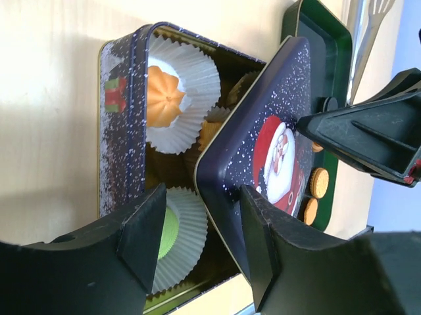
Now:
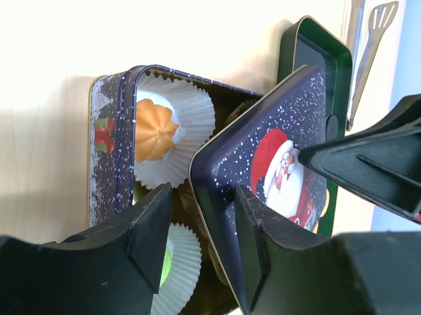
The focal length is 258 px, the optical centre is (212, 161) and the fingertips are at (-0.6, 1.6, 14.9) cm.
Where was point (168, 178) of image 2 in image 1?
[175, 144]
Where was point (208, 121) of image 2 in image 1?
[214, 89]
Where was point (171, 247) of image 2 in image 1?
[178, 214]
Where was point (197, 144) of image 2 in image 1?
[203, 110]
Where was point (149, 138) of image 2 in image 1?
[157, 103]
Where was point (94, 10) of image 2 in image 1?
out of view
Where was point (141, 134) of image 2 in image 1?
[150, 98]
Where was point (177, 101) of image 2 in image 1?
[184, 69]
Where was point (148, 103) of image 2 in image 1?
[156, 69]
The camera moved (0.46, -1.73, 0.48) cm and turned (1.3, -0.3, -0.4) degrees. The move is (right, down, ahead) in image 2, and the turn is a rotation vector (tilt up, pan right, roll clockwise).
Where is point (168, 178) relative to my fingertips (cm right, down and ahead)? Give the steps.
Match in image 1: (175, 144)
Lens distortion: small
With the camera's turn undone = (175, 144) rotated by (-1.3, 0.3, 0.4) degrees = (177, 150)
Shift in y = 150 − 178 = -28 px
Pixels from centre = 150 − 161 = -11 px
Depth = (focal length × move down − pixels from centre × move ahead) ÷ shift = (258 × (-1.73) − (-11) × 0.48) ÷ (-28) = (-446.34 − (-5.28)) ÷ (-28) = -441.06 ÷ (-28) = 15.8 cm
Right of the camera = (x − centre x) × depth ÷ focal length = (168 − 212) × 15.8 ÷ 258 = -2.7 cm
Down from the camera = (y − centre y) × depth ÷ focal length = (178 − 161) × 15.8 ÷ 258 = 1.0 cm
From the fingertips = (right, down, depth) − fingertips = (-2.7, 1.0, 15.8) − (-0.6, 1.6, 14.9) = (-2.1, -0.6, 0.9) cm
Between the fingers? maybe
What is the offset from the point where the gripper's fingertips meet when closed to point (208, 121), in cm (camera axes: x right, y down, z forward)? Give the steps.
Match in image 1: (214, 89)
Lens distortion: small
With the camera's turn undone = (214, 89) rotated by (-1.3, 0.3, 0.4) degrees = (216, 95)
Shift in y = 95 − 121 = -26 px
Pixels from centre = 95 − 161 = -66 px
Depth = (focal length × move down − pixels from centre × move ahead) ÷ shift = (258 × (-1.73) − (-66) × 0.48) ÷ (-26) = (-446.34 − (-31.68)) ÷ (-26) = -414.66 ÷ (-26) = 15.9 cm
Right of the camera = (x − centre x) × depth ÷ focal length = (208 − 212) × 15.9 ÷ 258 = -0.2 cm
Down from the camera = (y − centre y) × depth ÷ focal length = (121 − 161) × 15.9 ÷ 258 = -2.5 cm
From the fingertips = (right, down, depth) − fingertips = (-0.2, -2.5, 15.9) − (-0.6, 1.6, 14.9) = (0.4, -4.1, 1.0) cm
Between the fingers? no
